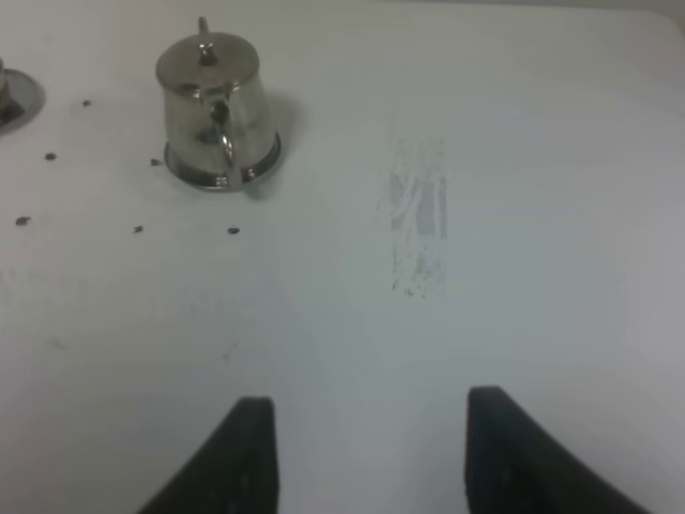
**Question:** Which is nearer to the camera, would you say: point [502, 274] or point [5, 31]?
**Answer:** Point [502, 274]

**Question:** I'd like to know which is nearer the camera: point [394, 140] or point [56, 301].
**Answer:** Point [56, 301]

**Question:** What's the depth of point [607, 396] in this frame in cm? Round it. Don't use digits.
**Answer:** Forty-one centimetres

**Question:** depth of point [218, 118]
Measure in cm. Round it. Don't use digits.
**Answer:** Forty-six centimetres

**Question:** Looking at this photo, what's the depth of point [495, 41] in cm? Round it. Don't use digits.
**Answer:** Sixty-four centimetres

